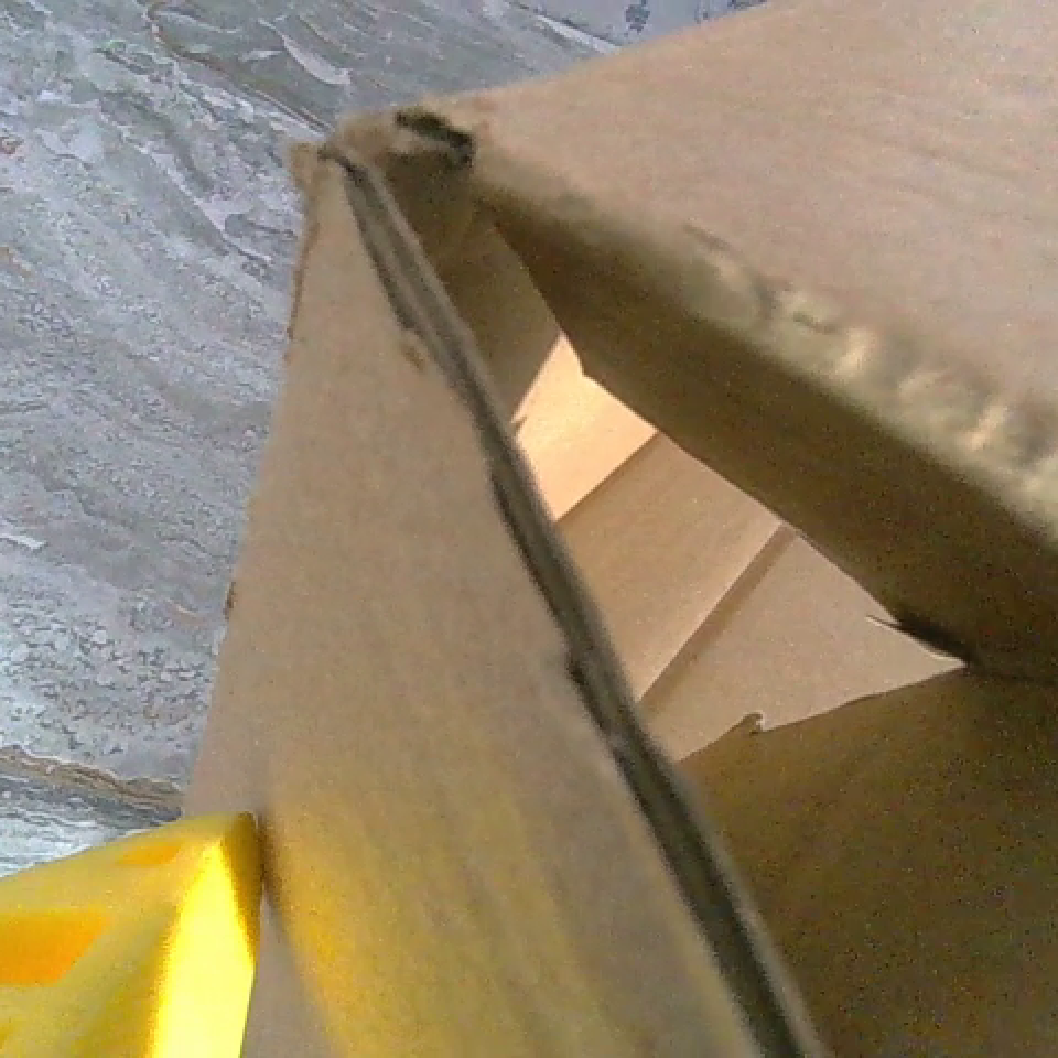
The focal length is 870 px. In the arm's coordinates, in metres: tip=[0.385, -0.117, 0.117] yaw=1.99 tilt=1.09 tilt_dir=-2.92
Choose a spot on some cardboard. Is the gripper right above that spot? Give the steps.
Cardboard: pixel (847, 276)
Spot straight below the gripper: (306, 974)
Offset right in the picture ≈ 0.003 m
Offset up in the picture ≈ 0.024 m
Picture right, in the arm's axes = (cos(yaw), sin(yaw)) = (cos(1.99), sin(1.99)) = (-0.407, 0.913)
Picture up, in the arm's axes = (-sin(yaw), cos(yaw)) = (-0.913, -0.407)
Move = offset right × picture right + offset up × picture up = 0.003 × (-0.407, 0.913) + 0.024 × (-0.913, -0.407) = (-0.023, -0.007) m
Target = tip + move = (0.385, -0.117) + (-0.023, -0.007) = (0.362, -0.124) m
Length of the move = √((-0.023)² + (-0.007)²) = 0.024 m
Lined up (within 0.02 m)? 0.024 ≥ 0.02, so no
